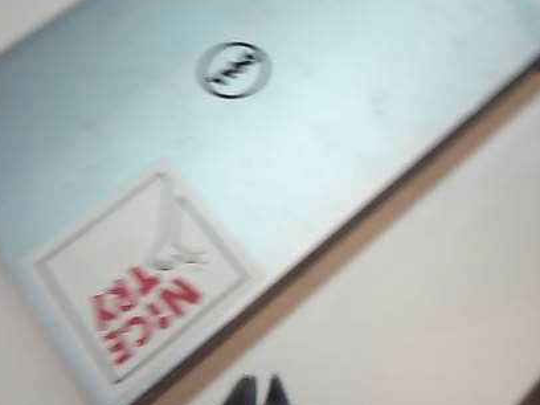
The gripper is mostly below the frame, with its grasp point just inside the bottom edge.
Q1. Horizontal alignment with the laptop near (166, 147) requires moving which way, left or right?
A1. Left

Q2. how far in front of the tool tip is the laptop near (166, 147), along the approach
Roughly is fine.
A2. 23cm

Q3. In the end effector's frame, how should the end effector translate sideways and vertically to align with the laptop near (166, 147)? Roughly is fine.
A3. Left: 8cm / down: 8cm

